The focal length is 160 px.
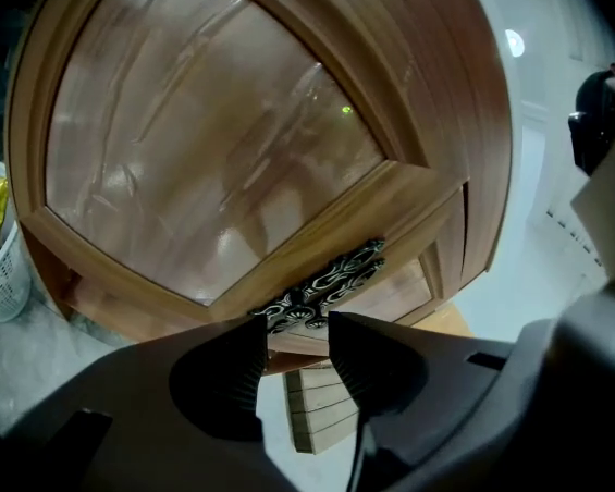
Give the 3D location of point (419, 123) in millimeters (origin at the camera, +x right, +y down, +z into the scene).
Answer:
(56, -59, 60)

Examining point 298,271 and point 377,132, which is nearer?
point 377,132

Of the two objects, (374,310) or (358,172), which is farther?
(374,310)

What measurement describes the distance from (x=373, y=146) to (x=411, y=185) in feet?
0.115

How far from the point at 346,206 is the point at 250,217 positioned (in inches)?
2.03

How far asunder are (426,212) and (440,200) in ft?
0.045

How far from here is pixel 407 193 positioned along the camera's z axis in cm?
8.6

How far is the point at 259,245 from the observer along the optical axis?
97 mm

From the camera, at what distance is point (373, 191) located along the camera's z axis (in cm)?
8.2

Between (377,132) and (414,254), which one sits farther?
(414,254)

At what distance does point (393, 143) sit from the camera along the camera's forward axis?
0.066 m

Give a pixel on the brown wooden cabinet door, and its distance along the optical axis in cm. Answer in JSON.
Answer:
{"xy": [221, 144], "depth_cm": 5.7}

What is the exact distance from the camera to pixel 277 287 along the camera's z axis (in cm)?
12.0

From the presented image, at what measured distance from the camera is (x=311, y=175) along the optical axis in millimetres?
74

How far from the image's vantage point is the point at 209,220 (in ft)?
0.257

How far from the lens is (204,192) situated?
69 millimetres

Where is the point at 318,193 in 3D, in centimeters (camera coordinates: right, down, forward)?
(0.6, -2.7, 8.1)
